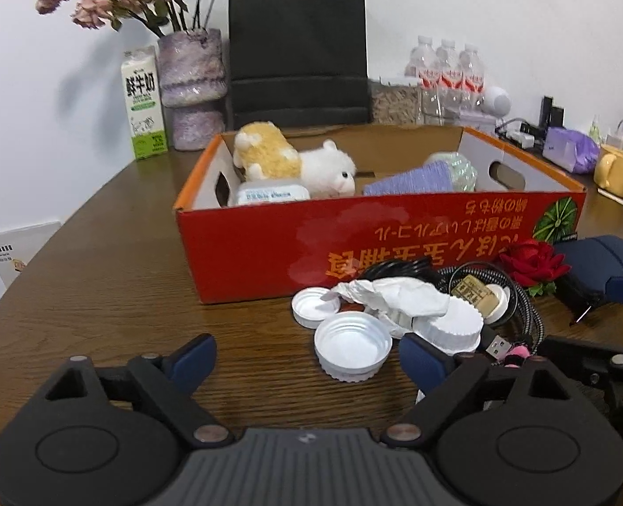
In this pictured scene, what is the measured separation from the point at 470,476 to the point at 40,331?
287 mm

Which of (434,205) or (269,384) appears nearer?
(269,384)

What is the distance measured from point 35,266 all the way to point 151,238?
151 millimetres

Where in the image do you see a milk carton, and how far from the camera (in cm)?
[144, 102], 54.4 cm

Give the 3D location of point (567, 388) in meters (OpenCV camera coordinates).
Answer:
(0.072, 0.038, 0.066)

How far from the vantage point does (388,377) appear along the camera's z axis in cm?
16.6

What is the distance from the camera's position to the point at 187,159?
0.55 m

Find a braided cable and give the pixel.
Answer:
(527, 314)

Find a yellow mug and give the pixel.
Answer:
(616, 171)

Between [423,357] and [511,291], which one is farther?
[511,291]

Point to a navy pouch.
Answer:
(598, 257)

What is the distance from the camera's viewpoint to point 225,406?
0.505 feet

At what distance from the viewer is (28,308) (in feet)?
0.70

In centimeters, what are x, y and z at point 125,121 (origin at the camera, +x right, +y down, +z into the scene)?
(-43.5, -31.1, 64.2)

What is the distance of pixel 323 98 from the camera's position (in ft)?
1.86

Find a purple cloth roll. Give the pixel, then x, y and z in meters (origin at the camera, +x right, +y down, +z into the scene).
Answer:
(408, 182), at (0.102, -0.074, 0.329)

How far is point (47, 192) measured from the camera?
27.38 inches

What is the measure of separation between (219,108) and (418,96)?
0.40m

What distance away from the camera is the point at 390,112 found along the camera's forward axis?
59.7 centimetres

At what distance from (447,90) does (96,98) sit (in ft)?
2.66

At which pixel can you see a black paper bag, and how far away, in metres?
(298, 50), 0.519 metres

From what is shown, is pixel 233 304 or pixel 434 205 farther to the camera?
pixel 233 304

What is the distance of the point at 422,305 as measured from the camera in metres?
0.16
